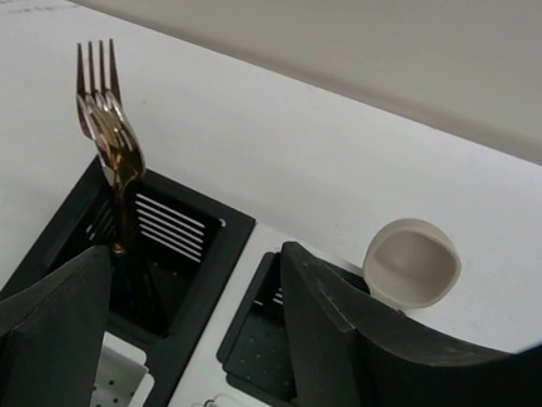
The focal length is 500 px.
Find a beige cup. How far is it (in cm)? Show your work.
Position in the image: (413, 259)
Opposite edges: (371, 244), (454, 286)
Apparent size = sqrt((454 - 371)^2 + (286 - 244)^2) = 93 px
Actual size ≈ 4.5 cm
Depth = focal length * actual size / apparent size = 500 * 4.5 / 93 = 24.2 cm
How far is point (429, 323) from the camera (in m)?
0.403
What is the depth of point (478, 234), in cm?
44.3
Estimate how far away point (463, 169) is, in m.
0.474
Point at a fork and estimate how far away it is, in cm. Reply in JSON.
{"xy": [109, 133], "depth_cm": 28.0}
